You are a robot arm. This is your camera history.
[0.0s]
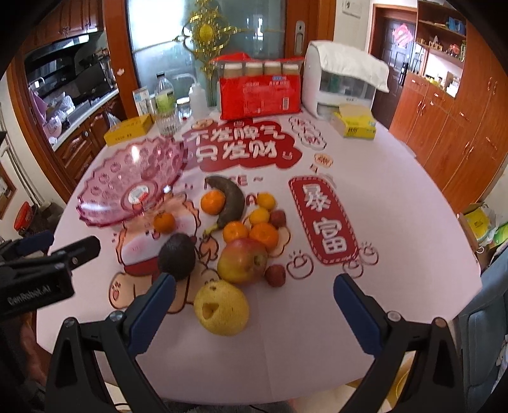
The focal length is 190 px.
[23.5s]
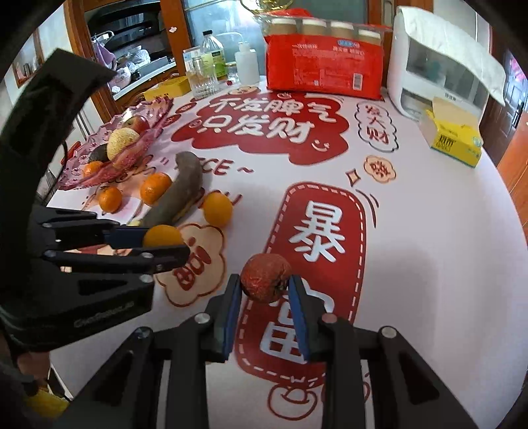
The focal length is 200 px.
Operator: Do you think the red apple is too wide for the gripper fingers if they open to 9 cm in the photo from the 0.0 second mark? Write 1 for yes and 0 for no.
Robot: 0
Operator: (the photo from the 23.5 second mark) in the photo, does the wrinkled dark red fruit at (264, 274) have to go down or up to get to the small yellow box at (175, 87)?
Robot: up
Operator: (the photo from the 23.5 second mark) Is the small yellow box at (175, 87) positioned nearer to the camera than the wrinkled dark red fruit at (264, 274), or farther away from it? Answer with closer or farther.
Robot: farther
